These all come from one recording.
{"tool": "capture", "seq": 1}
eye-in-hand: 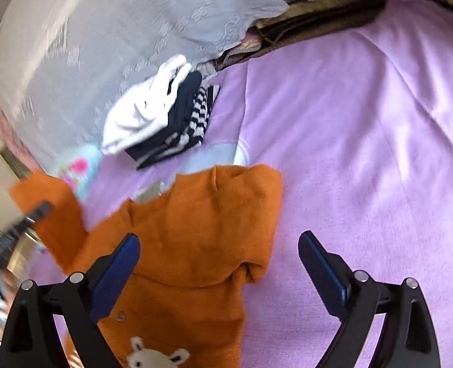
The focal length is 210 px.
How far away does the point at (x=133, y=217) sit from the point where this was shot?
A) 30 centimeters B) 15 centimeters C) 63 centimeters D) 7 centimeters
A) 30 centimeters
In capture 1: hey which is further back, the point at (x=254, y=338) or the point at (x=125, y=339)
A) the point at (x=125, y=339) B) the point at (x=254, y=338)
A) the point at (x=125, y=339)
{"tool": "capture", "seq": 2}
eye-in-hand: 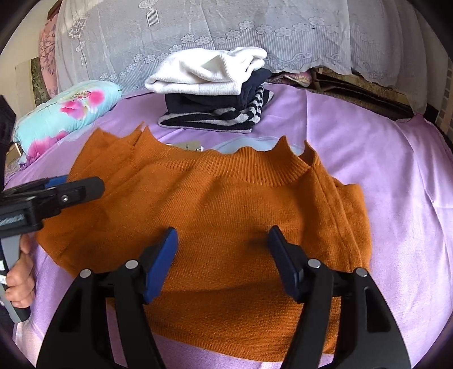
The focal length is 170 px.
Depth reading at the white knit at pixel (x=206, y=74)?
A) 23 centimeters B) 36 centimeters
A) 23 centimeters
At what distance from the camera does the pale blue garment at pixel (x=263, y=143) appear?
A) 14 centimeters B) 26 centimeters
B) 26 centimeters
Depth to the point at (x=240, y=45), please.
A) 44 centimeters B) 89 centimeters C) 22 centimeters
A) 44 centimeters
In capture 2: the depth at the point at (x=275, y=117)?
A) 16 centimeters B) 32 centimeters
B) 32 centimeters
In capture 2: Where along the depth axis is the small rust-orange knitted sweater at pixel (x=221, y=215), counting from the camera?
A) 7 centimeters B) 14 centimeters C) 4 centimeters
B) 14 centimeters
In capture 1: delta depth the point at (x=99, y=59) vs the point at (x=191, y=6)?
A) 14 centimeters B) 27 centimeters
A) 14 centimeters
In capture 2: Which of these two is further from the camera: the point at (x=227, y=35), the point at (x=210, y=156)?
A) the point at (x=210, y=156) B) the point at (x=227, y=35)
B) the point at (x=227, y=35)
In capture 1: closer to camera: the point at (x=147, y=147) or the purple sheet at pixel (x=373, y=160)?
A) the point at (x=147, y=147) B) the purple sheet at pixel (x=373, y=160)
B) the purple sheet at pixel (x=373, y=160)
